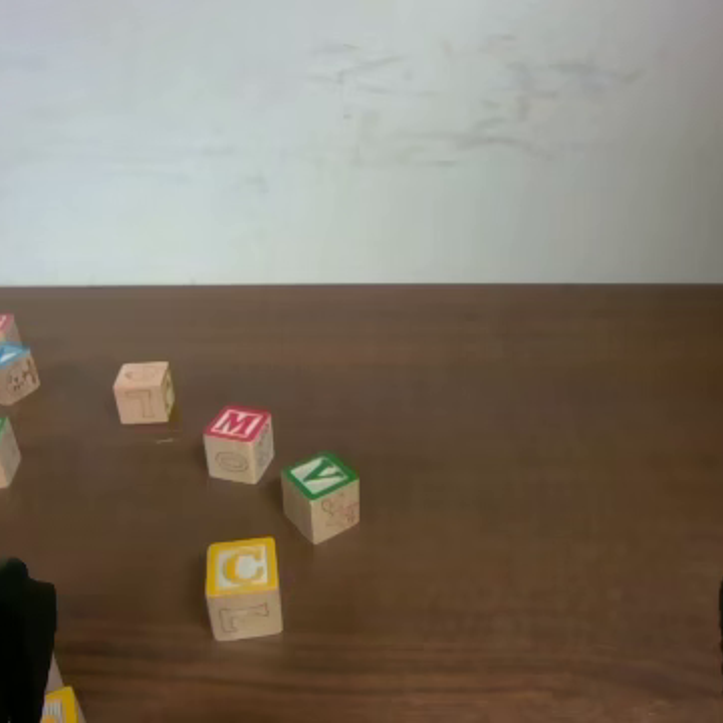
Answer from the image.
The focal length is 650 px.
- State which way the block at pixel 242,434 must move sideways for it to be horizontally centred in the photo.
A. right
B. left
- A. right
- Judging by the image, which way, down or up, should the block at pixel 242,434 go to reach the wooden cube at pixel 246,613?
A. down
B. up
- A. down
